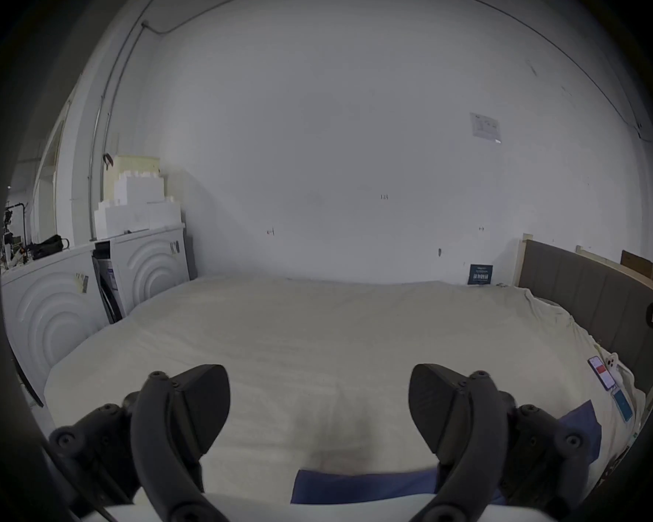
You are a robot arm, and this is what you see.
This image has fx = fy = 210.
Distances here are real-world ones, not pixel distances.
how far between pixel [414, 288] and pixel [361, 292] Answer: 29.0 centimetres.
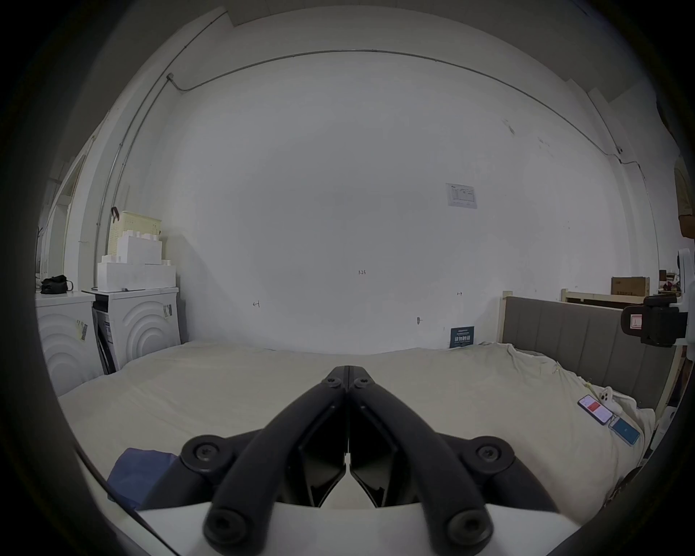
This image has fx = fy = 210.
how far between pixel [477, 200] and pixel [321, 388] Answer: 150.0 centimetres.
